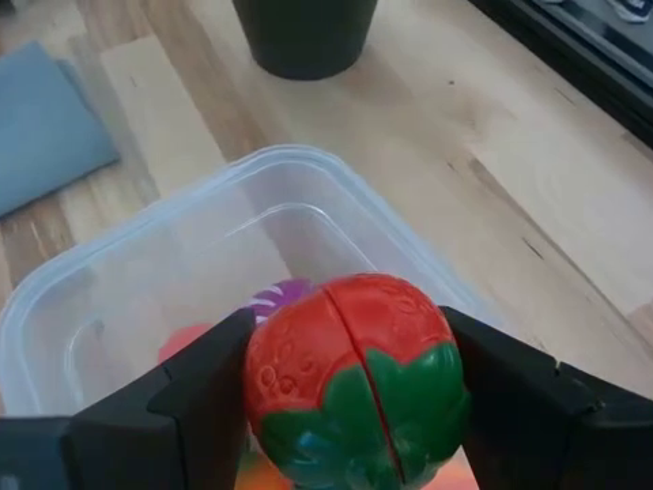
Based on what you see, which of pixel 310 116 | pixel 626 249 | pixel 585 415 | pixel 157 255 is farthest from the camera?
pixel 310 116

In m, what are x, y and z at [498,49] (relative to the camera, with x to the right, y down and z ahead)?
(0.121, -0.138, 0.318)

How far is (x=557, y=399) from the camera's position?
0.208ft

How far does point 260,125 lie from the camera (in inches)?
11.00

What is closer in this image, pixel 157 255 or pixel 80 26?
pixel 157 255

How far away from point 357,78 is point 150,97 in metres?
0.140

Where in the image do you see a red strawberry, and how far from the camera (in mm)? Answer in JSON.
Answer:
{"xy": [354, 370], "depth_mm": 74}

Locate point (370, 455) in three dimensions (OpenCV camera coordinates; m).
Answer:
(0.007, 0.035, 0.073)

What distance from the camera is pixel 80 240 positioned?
9.24 inches

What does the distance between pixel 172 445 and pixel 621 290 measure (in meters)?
0.238

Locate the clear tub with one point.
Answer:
(125, 294)

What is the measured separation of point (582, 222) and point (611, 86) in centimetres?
10.2

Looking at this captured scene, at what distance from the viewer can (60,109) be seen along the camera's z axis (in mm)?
256

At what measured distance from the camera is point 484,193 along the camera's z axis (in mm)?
255

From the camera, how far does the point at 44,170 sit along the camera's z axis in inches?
9.50

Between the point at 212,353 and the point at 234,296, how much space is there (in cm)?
14.3

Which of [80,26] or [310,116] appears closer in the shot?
[310,116]

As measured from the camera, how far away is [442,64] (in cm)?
31.0

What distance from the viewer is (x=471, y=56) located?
314 mm
